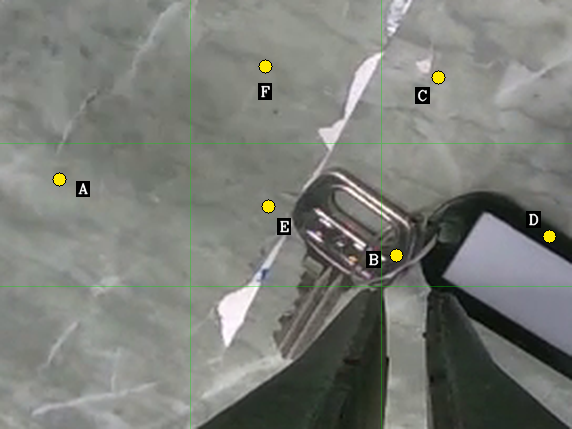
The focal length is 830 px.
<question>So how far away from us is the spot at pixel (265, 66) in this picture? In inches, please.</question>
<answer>Looks like 6.1 inches.</answer>
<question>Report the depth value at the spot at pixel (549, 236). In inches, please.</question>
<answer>The depth is 5.6 inches.</answer>
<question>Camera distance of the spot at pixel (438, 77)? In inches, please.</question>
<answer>The camera is 5.5 inches from the spot at pixel (438, 77).</answer>
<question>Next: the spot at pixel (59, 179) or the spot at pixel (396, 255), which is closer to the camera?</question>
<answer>Pretty sure it's the spot at pixel (396, 255).</answer>
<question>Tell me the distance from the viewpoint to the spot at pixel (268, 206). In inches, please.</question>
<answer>It's about 6.7 inches away.</answer>
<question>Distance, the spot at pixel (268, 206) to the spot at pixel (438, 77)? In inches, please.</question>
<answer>They're about 1.9 inches apart.</answer>
